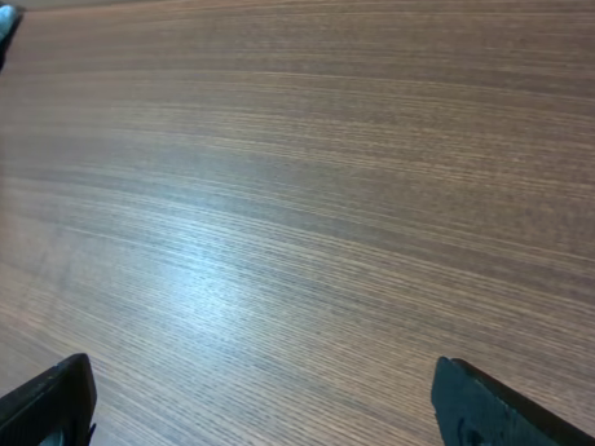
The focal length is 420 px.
pixel [432, 272] camera range: 10 in.
pixel [245, 369] depth: 11 in.
lens-to-pixel [437, 180] distance: 11 in.
distance pixel [45, 58] to pixel [164, 114]: 10 in.
distance to pixel [45, 58] minus distance to pixel [280, 119]: 6 in.
3D distance between pixel [437, 180] and pixel [280, 119]: 5 in.
pixel [239, 392] observed depth: 11 in.
